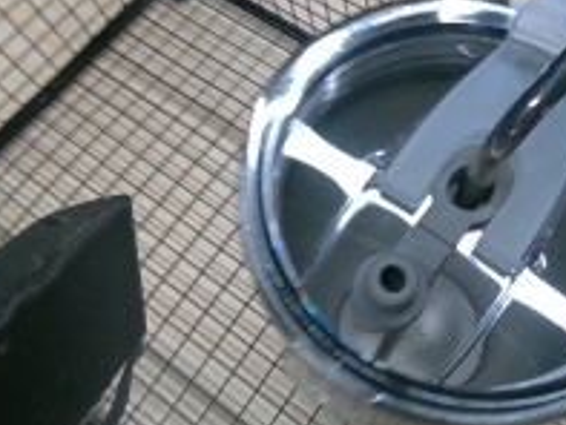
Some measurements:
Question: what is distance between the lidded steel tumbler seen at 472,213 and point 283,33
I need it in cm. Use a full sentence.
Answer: Point 283,33 lies at a distance from the lidded steel tumbler seen at 472,213 of about 24.3 centimetres.

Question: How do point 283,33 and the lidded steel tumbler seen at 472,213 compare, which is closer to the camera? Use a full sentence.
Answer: Of point 283,33 and the lidded steel tumbler seen at 472,213, nearest the camera position is the lidded steel tumbler seen at 472,213.

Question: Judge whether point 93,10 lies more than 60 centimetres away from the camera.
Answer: no

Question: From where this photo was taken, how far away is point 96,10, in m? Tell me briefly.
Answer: Along the camera's viewing axis, point 96,10 is 0.364 metres out.

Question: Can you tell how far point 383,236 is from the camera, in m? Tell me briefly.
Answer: Point 383,236 is at a depth of 0.117 metres.

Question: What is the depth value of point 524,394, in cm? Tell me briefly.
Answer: The range from the camera to point 524,394 is 9.9 centimetres.

